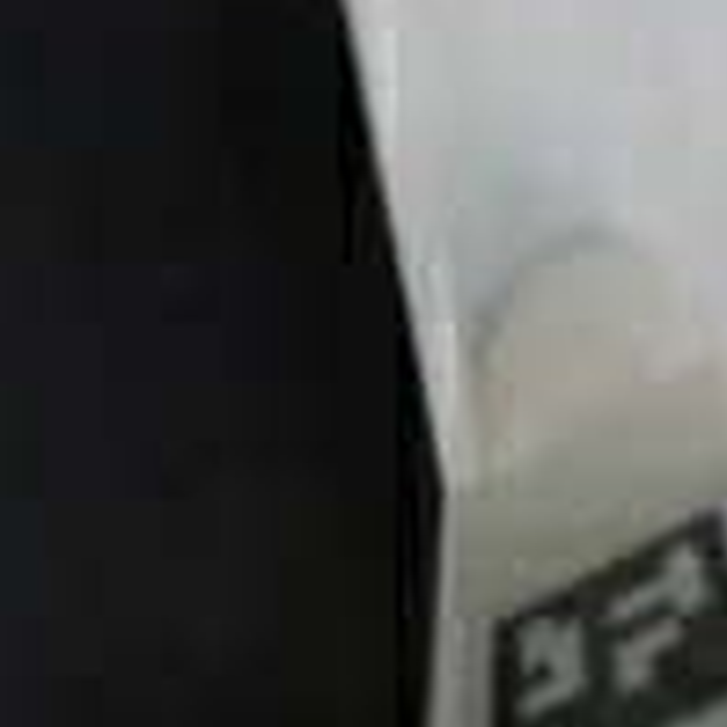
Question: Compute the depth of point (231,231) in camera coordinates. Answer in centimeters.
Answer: 15.4 centimeters

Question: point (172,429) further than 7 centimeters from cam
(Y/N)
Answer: Y

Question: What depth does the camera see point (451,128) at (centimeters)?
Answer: 15.0 centimeters

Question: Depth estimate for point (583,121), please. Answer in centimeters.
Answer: 14.9 centimeters

